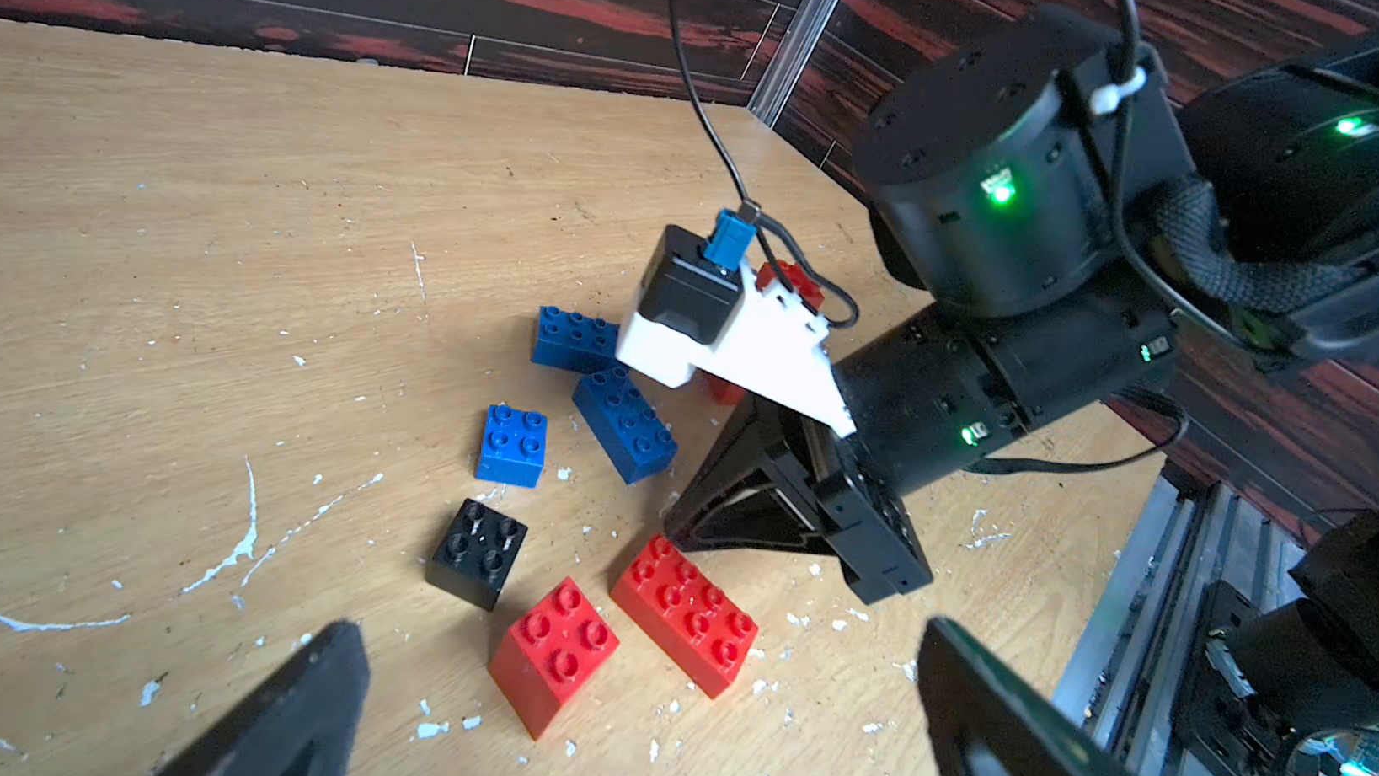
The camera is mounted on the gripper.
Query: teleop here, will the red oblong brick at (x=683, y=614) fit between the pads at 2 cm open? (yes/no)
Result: No.
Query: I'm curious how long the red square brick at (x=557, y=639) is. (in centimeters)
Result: 4.7 cm.
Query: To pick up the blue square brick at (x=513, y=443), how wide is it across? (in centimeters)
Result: 3.2 cm.
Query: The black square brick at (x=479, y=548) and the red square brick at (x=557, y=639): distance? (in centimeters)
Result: 5.4 cm.
